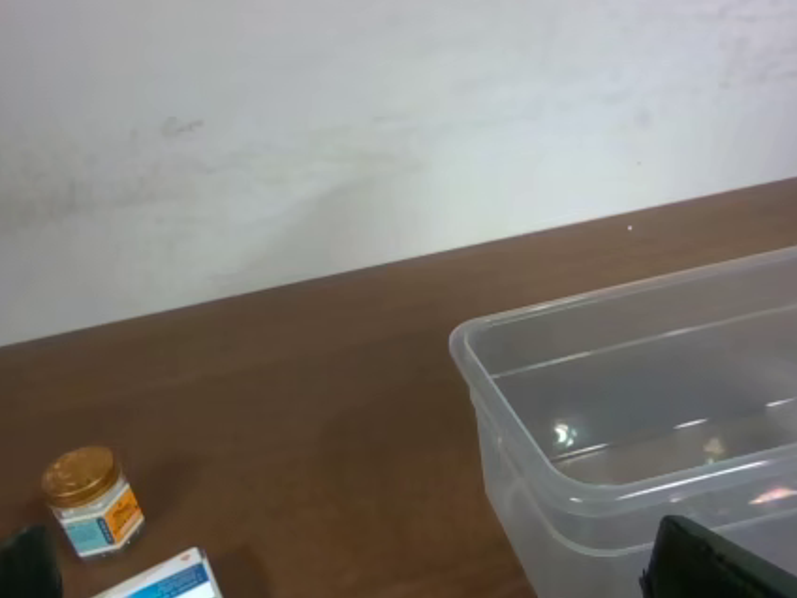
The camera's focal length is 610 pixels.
To avoid a collision with the container @ (726, 393), should the gripper sidestep left or right?
left
Which side of the image would the jar move toward on its way to the container @ (726, 393), the left or the right?
right
With the container @ (726, 393) as the fixed target, is the jar moved down or up in the image?
up
